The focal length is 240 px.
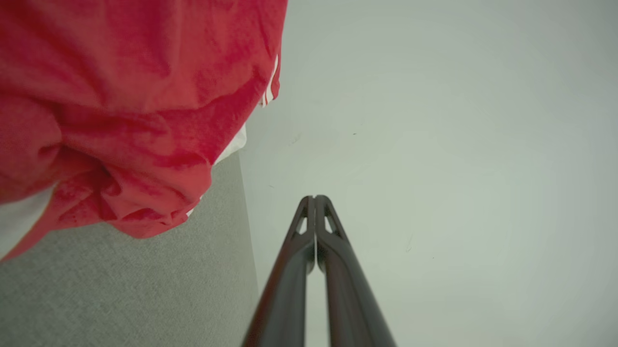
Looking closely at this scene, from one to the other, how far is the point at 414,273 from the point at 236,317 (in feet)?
2.674

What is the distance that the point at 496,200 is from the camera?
78.0 centimetres

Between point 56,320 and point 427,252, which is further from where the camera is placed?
point 427,252

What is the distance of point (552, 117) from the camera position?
58.8 cm

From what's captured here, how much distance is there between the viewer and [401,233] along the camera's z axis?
0.865 meters

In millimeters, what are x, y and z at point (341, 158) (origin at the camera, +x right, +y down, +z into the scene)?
(94, -76, 714)

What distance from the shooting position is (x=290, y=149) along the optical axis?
0.691 meters

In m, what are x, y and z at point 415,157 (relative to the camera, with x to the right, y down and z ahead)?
(0.322, -0.080, 0.720)

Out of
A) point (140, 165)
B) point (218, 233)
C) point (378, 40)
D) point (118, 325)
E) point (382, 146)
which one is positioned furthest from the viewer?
point (382, 146)

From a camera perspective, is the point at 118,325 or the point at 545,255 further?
the point at 545,255

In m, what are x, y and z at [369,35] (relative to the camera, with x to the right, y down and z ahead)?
(0.142, -0.355, 0.557)

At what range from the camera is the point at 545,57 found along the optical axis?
54.0cm

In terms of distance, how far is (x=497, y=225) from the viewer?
32.66 inches

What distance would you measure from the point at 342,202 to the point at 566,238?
2.399 ft

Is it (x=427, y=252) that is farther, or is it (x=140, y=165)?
(x=427, y=252)

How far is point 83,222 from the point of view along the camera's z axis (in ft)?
0.376

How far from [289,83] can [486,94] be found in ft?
1.746

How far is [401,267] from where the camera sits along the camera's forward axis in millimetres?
944

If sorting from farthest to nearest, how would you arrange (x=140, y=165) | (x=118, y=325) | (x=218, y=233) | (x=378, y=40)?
(x=378, y=40)
(x=218, y=233)
(x=118, y=325)
(x=140, y=165)

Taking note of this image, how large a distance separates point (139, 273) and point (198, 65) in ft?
0.475

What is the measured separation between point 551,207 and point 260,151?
0.914m

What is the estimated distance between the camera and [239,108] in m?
0.153

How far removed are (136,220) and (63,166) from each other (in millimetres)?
62
